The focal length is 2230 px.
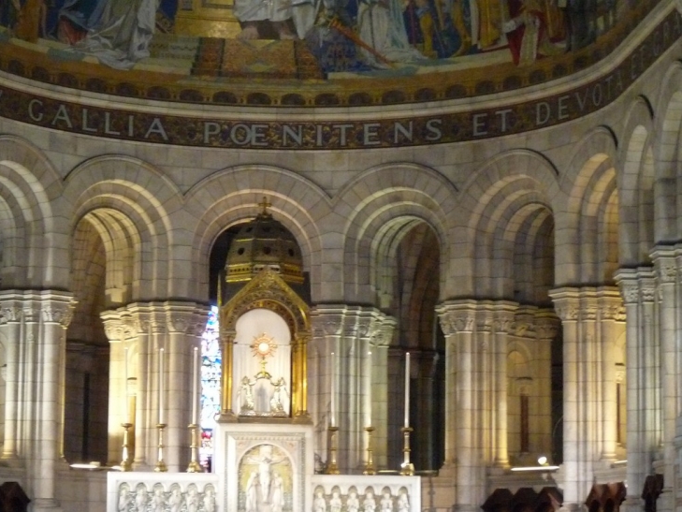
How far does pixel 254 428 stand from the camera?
38000 mm

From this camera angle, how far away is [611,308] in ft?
136

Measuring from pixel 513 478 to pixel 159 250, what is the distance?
326 inches

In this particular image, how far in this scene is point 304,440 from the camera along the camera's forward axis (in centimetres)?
3822

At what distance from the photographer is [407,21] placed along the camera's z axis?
4431 centimetres

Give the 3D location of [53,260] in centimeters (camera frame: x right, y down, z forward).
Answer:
(-549, 9, 4269)

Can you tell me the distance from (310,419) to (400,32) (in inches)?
376

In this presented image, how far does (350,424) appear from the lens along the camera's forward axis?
44031mm

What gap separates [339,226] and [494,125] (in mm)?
3677

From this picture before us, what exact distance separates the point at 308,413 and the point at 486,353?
4963 mm

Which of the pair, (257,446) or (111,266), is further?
(111,266)

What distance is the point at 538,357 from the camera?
44.4 metres

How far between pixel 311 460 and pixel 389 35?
10065 mm

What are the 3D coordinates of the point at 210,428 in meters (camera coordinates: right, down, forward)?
(-2.81, 3.70, 47.97)

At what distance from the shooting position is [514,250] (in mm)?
44219

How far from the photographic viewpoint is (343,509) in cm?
3869

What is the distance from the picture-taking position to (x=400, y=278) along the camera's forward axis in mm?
48469

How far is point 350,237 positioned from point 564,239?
4.75 meters

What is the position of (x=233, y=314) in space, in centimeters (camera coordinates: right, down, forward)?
(-189, 102, 3925)
